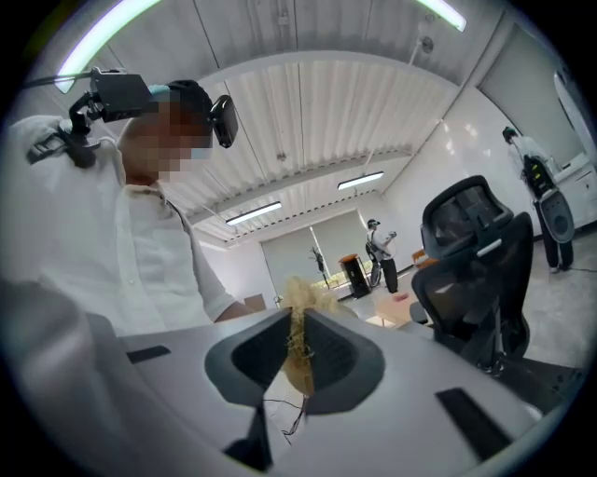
Query: How far away from the viewer does pixel x=226, y=182 sit, in meters?
Result: 2.07
Query: Say the depth of pixel x=384, y=127. (in meters)
Result: 1.83
Query: Checking: how far is pixel x=274, y=204 from my camera right now, in meters?
Result: 2.64
Query: How much distance separates the camera from pixel x=268, y=170, in meters?
Result: 2.19
Query: Quick one: depth of pixel x=343, y=223, in meters?
Result: 4.16
Query: From pixel x=274, y=204, how far is pixel x=268, y=170, in meters?
Result: 0.65
Query: Tell me the distance from the viewpoint to pixel x=381, y=118. (in meters)
Result: 1.64
